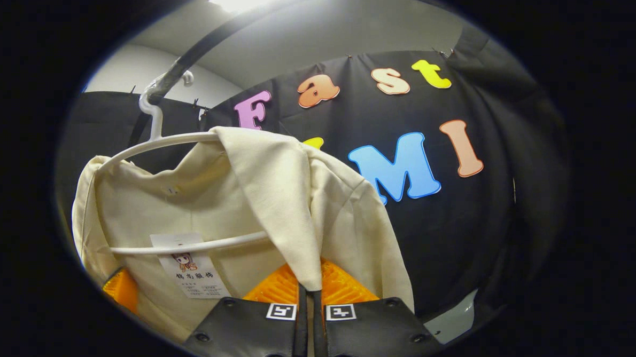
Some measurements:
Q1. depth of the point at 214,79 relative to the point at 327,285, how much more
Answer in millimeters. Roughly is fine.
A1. 1495 millimetres

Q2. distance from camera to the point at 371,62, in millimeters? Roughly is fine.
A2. 717 millimetres

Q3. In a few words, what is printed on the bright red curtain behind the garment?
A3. The curtain is black, with colourful letters on it.

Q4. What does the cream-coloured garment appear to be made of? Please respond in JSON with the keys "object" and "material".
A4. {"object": "cream-coloured garment", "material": "fabric"}

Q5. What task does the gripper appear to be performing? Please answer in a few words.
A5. Handling a garment on a hanger.

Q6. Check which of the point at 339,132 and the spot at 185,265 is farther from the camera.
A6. The point at 339,132

